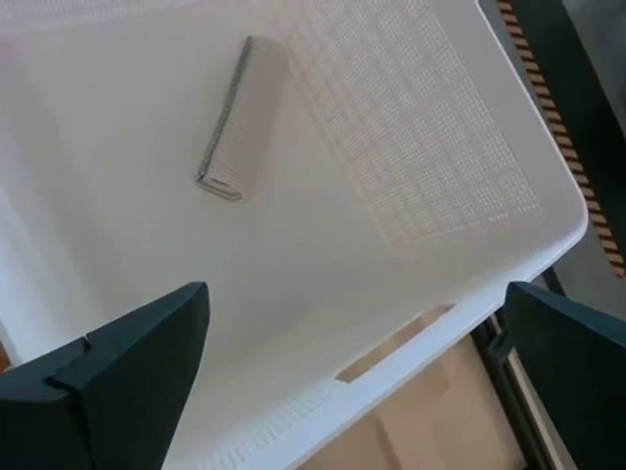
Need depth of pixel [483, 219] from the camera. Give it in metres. It's 0.326 m away.
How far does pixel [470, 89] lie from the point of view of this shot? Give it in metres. I'd estimate 0.296 m.
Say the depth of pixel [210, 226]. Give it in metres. The camera is 0.388 m from pixel [210, 226].
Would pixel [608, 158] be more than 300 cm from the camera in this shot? no
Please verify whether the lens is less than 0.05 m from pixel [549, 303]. no
